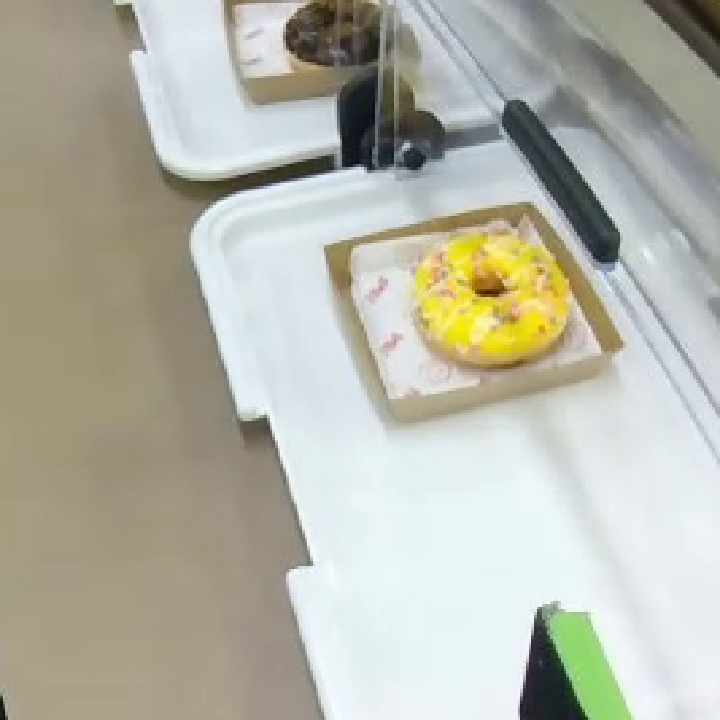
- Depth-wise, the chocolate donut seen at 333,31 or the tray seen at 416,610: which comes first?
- the tray
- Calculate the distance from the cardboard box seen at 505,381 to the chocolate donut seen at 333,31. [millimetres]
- 371 mm
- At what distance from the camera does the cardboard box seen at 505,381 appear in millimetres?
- 530 mm
